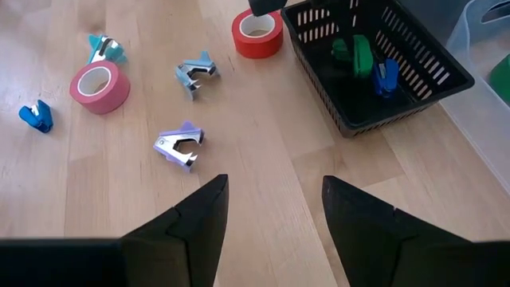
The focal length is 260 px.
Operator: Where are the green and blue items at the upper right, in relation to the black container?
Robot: Inside the black basket
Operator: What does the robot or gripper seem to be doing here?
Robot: It seems to be sorting small office items, with some of them going into a basket.
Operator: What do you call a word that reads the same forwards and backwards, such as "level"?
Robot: A word like that is called a palindrome.
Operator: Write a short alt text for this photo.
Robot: A gripper's view of a wooden surface with tape rolls, small colourful metal-jawed tools and a black basket.
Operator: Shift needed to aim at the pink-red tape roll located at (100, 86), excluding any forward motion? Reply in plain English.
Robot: The move is 200 mm left and 9 mm up.
